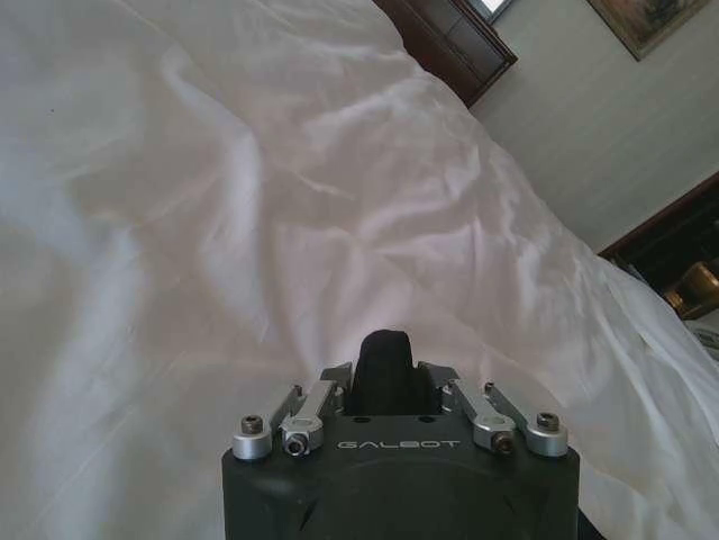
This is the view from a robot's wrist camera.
Along the camera's viewing axis, the spot at pixel (603, 173) is 3083 mm out.
Looking through the camera, the spot at pixel (103, 237) is about 171 mm away.
For the spot at pixel (191, 120) versus the spot at pixel (361, 258), the deeper object is the spot at pixel (361, 258).
